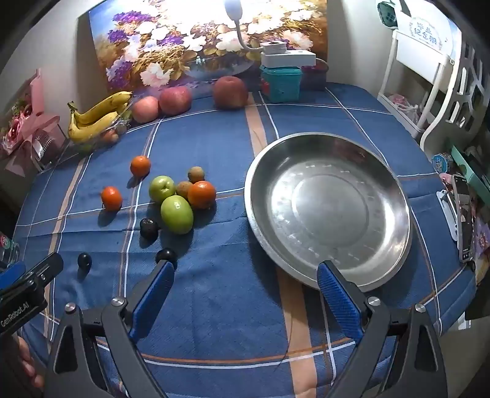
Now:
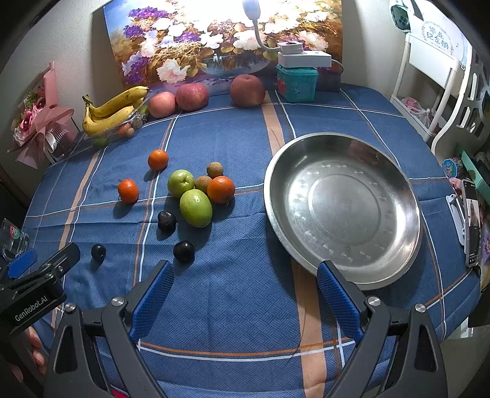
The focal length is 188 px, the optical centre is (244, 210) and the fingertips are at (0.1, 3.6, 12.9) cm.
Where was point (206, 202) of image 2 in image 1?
[186, 208]
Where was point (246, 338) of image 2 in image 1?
[232, 345]
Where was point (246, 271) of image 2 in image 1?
[229, 277]
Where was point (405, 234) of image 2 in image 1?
[395, 233]
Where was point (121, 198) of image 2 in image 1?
[105, 206]
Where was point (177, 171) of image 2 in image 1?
[158, 178]
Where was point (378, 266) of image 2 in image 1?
[368, 267]
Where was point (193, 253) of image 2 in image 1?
[175, 261]
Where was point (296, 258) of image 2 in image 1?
[279, 263]
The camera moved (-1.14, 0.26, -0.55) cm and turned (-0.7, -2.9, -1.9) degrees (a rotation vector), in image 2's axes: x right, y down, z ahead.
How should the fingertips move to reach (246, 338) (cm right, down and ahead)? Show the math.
In image 1: (232, 345)
Lens distortion: too large to triangulate
Estimated depth ≈ 16.8 cm
Right of the camera ≈ 0.2 cm
Down from the camera ≈ 13.8 cm
Offset = (right, down, depth) − fingertips = (0.2, 13.8, 16.8) − (0.1, 3.6, 12.9) = (0.1, 10.2, 3.9) cm
Would closing now pinch that exact spot? no
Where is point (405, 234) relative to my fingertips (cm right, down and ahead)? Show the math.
In image 1: (395, 233)
Lens distortion: too large to triangulate
Estimated depth ≈ 19.1 cm
Right of the camera ≈ 22.7 cm
Down from the camera ≈ 3.4 cm
Offset = (right, down, depth) − fingertips = (22.7, 3.4, 19.1) − (0.1, 3.6, 12.9) = (22.6, -0.2, 6.2) cm
Would closing now pinch that exact spot? no
